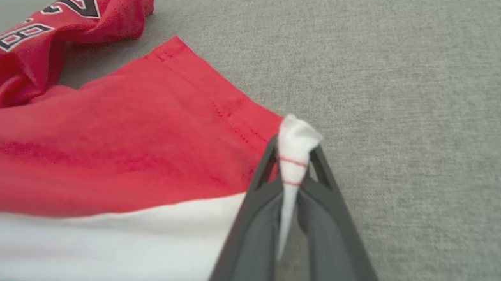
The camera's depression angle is 50°.
